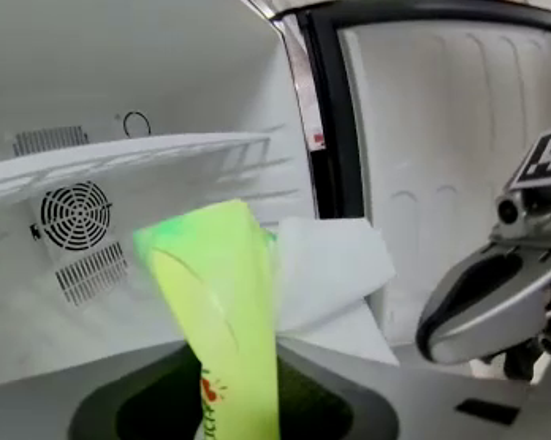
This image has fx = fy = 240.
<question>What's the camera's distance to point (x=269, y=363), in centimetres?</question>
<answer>Approximately 8.0 centimetres.</answer>
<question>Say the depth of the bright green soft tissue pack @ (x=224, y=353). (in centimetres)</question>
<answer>Somewhere near 7.5 centimetres.</answer>
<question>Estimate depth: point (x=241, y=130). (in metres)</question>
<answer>About 0.298 metres.</answer>
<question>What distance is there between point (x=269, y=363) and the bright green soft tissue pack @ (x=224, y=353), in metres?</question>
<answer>Around 0.017 metres.</answer>
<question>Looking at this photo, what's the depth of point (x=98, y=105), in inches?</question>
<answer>About 8.7 inches from the camera.</answer>
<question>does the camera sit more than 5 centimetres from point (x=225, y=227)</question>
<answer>yes</answer>
